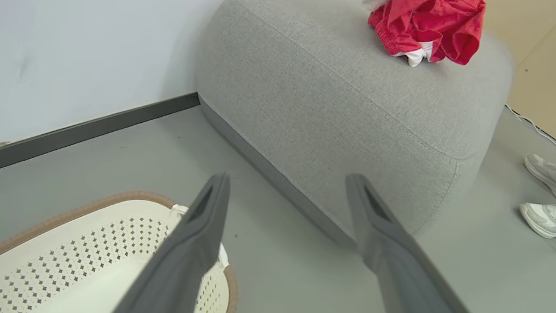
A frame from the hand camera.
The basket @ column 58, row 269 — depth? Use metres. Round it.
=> 0.39 m.
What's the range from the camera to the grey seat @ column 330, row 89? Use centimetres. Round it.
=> 44 cm.
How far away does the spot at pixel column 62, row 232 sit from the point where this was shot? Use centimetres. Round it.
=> 35 cm.
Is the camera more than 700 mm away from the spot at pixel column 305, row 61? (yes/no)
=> No.
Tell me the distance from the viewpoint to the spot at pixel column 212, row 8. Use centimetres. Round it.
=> 58 cm.
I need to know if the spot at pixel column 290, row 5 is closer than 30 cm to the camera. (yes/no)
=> No.
